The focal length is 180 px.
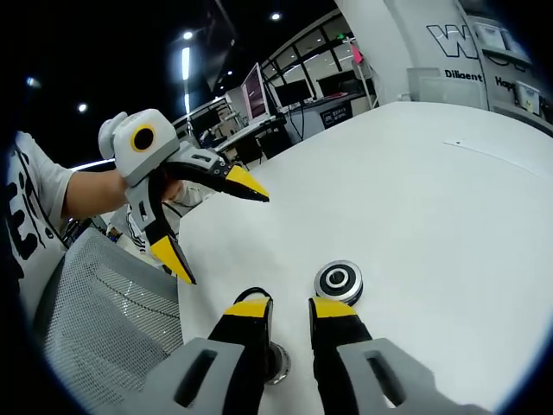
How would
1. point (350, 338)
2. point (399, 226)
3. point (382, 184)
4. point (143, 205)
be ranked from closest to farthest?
point (350, 338) → point (143, 205) → point (399, 226) → point (382, 184)

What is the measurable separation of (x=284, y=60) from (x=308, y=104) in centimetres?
257.2

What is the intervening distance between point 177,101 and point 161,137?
491.3cm

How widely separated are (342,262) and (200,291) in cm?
19.2

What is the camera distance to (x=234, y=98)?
169.70 inches

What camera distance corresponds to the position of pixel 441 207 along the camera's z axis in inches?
6.41

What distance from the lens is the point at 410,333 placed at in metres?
0.090

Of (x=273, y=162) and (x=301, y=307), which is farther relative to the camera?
(x=273, y=162)

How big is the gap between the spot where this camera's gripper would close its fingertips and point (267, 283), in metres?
0.072

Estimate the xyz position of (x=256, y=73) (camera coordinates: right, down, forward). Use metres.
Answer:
(-0.112, -0.551, 0.568)

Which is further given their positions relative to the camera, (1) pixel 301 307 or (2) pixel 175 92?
(2) pixel 175 92

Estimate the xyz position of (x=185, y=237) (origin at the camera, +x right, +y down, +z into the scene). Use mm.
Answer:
(-229, 56, 377)

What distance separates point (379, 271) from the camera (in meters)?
0.148

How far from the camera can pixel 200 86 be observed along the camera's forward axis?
3372 mm

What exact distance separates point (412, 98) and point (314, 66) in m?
2.478

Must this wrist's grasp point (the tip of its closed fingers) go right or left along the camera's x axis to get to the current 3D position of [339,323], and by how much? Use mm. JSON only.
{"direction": "right", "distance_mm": 22}

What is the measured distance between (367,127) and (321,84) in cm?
296.6

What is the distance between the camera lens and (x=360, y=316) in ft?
0.403

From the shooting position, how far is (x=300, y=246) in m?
0.219

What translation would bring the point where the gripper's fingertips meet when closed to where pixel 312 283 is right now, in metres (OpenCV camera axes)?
(0.024, 0.007, 0.045)

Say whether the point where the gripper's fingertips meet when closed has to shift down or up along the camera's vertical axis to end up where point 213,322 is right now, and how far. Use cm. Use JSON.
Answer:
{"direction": "down", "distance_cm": 6.2}

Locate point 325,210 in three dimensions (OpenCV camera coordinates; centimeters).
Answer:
(5.8, -0.3, 25.6)

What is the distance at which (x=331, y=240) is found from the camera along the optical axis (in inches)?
8.09

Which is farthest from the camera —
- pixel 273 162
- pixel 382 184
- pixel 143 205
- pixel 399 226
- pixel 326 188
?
pixel 273 162

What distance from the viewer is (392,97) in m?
1.641

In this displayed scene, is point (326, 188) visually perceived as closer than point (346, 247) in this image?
No

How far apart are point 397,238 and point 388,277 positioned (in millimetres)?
49
